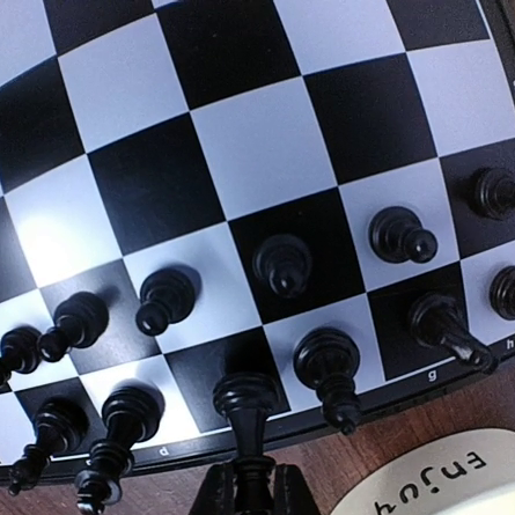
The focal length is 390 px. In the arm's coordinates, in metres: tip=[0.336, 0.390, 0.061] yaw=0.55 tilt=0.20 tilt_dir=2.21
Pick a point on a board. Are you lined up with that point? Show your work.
Board: pixel (67, 147)
Going straight down, the gripper lands at: (252, 484)
Offset right in the image ≈ -0.052 m
Offset up in the image ≈ 0.088 m
Image right, in the arm's axes = (cos(yaw), sin(yaw)) = (cos(0.55), sin(0.55)) = (0.853, 0.523)
Image up, in the arm's axes = (-sin(yaw), cos(yaw)) = (-0.523, 0.853)
Move = offset right × image right + offset up × image up = -0.052 × (0.853, 0.523) + 0.088 × (-0.523, 0.853) = (-0.090, 0.048) m
Target = tip + move = (0.336, 0.390) + (-0.090, 0.048) = (0.246, 0.438) m
Distance to move = √((-0.090)² + 0.048²) = 0.102 m
Lined up (within 0.02 m)? 0.102 ≥ 0.02, so no
